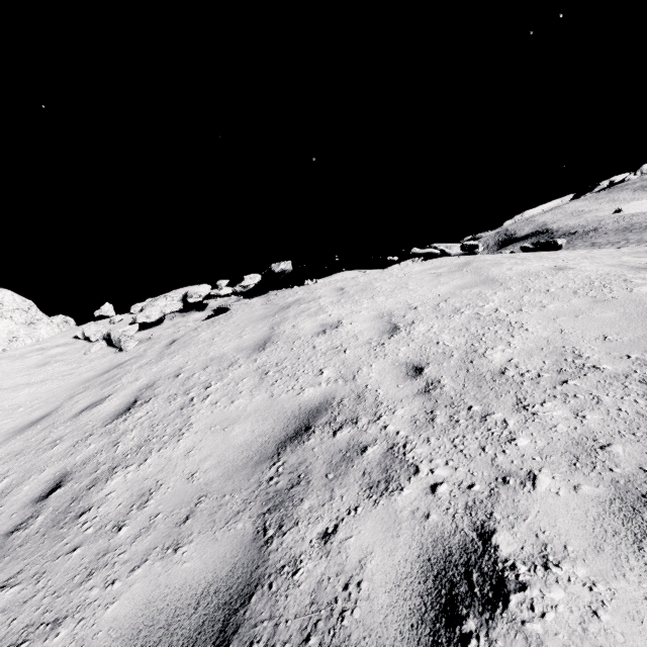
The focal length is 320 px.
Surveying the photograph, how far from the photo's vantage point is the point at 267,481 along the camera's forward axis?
8.46 feet

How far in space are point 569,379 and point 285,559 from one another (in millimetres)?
2538

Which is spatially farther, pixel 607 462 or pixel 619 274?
pixel 619 274

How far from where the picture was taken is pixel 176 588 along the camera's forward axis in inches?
73.5

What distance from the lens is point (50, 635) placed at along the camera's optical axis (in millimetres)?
1840

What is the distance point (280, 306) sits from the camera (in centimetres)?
734

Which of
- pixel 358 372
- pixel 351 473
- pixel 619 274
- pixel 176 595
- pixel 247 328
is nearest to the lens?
pixel 176 595

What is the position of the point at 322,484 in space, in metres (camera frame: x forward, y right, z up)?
(2.32, 0.00, -1.16)

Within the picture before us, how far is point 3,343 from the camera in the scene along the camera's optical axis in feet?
32.4

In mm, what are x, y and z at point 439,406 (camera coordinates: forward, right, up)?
(2857, 1022, -737)

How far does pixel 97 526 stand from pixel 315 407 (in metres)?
2.12

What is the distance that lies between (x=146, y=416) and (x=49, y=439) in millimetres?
1600

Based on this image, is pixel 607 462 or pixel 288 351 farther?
pixel 288 351

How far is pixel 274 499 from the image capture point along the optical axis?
2.34 metres

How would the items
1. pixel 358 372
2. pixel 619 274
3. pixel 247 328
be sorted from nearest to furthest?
pixel 358 372 → pixel 619 274 → pixel 247 328

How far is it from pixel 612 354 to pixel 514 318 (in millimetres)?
1282

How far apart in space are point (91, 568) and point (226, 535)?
3.40ft

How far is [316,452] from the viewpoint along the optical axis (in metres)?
2.75

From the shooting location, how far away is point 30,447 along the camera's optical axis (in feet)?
15.0

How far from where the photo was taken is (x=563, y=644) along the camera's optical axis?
1120mm

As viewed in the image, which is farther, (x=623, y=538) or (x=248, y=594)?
(x=248, y=594)

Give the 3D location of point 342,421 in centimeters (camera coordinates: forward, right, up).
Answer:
(308, 18, -93)

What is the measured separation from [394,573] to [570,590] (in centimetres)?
70
